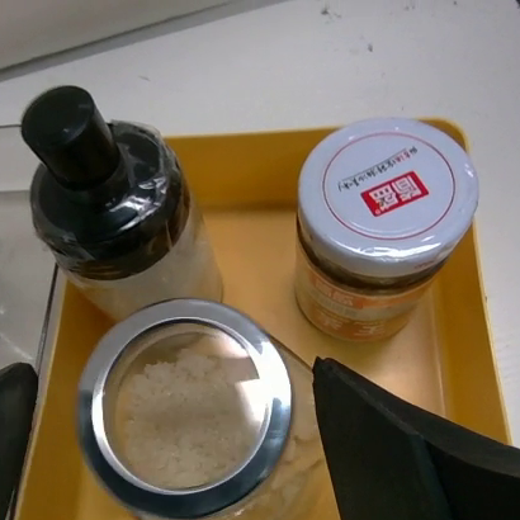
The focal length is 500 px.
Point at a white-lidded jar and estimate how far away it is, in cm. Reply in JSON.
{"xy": [387, 185], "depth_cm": 17.3}
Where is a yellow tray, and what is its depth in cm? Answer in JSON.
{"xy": [438, 365], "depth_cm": 24.2}
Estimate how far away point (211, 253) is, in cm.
24.1
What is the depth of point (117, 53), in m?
0.368
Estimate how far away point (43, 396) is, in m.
0.215
